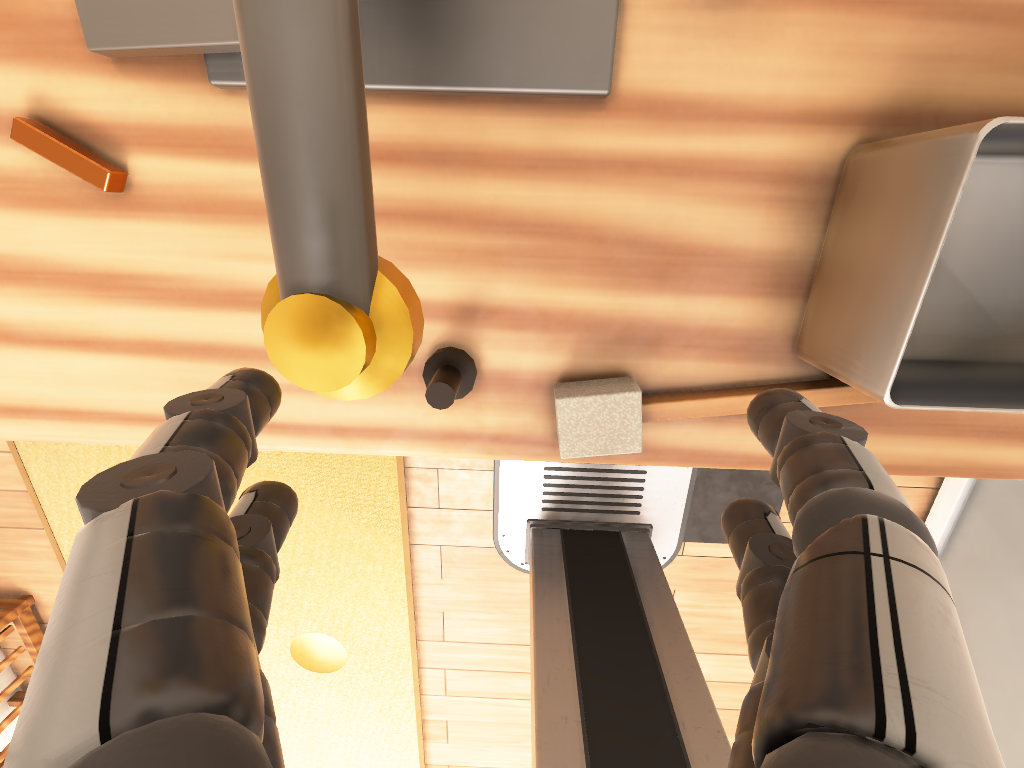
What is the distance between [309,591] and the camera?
4.815 feet

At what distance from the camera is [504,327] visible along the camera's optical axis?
32.6 centimetres

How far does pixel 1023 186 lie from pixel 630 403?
10.93 inches

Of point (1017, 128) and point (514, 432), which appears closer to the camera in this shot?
point (1017, 128)

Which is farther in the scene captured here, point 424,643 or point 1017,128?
point 424,643

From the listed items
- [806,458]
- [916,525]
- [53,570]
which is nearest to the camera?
[916,525]

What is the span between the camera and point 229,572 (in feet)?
0.193

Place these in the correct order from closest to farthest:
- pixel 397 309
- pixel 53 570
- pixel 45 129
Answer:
pixel 397 309, pixel 45 129, pixel 53 570

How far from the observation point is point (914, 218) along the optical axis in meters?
0.227

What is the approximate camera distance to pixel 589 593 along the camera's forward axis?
0.865m

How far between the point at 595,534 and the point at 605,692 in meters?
0.365

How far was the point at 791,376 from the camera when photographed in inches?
13.13

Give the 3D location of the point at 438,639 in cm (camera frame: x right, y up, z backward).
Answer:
(-25.6, -89.1, -155.6)

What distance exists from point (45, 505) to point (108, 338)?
5.190 ft

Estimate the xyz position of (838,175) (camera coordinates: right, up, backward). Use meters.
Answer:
(0.208, 0.133, -0.284)

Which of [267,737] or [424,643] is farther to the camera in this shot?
[424,643]

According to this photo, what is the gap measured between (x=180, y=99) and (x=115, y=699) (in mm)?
360

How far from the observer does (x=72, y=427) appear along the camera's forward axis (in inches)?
14.44

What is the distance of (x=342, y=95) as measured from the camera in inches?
5.40

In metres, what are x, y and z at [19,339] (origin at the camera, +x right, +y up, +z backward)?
(-0.375, 0.034, -0.340)

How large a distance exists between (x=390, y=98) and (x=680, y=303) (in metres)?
0.232

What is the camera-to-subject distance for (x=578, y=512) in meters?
1.044

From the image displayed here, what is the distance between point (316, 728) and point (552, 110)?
2225mm
